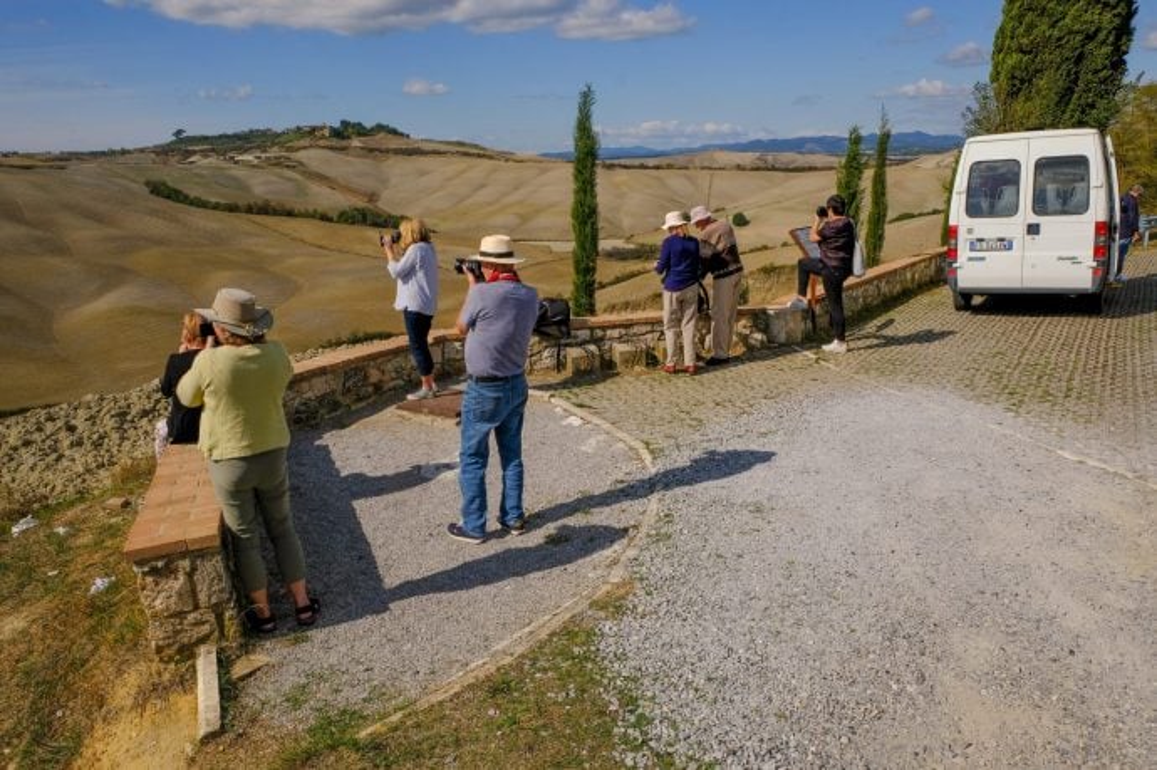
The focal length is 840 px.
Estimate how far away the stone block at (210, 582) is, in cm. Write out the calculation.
Edge pixels: (212, 551), (212, 607)
True size ≈ 28.3 cm
Apparent size = 607 - 551 = 56 px
Depth = focal length * true size / apparent size = 840 * 28.3 / 56 = 424.5 cm
